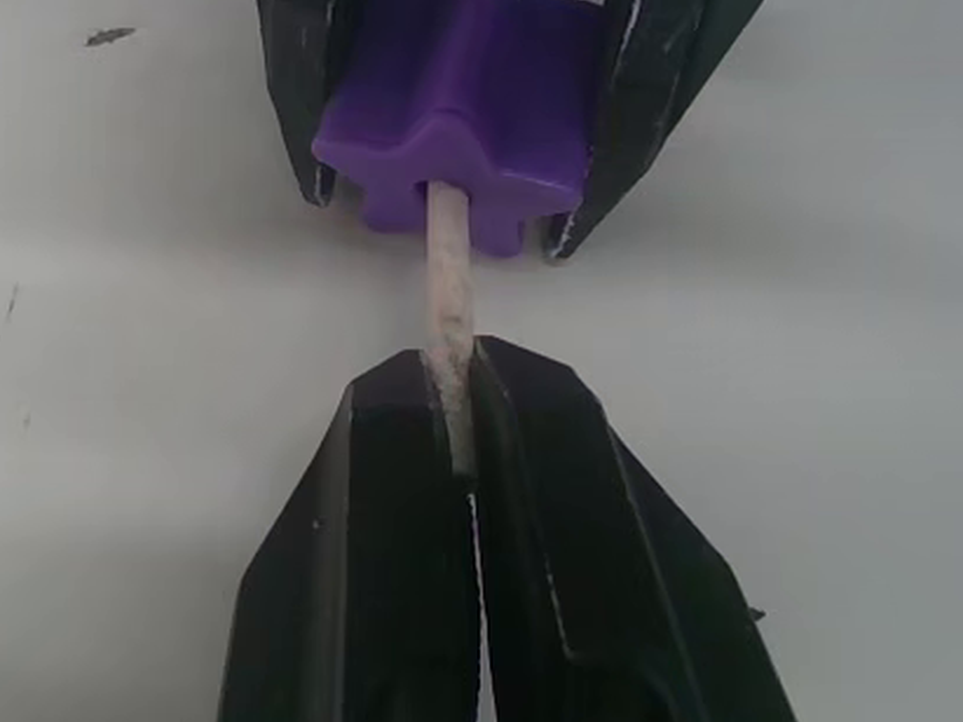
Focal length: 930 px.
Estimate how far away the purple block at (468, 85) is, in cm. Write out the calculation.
Real span ≈ 3.0 cm
Edges: (350, 59), (593, 114)
Apparent span = √((593 − 350)² + (114 − 59)²) = 249 px
Depth = focal length × real span ÷ apparent span = 930 × 3.0 ÷ 249 = 11.2 cm
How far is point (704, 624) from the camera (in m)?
0.061
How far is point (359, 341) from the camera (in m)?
0.121
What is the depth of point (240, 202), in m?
0.131
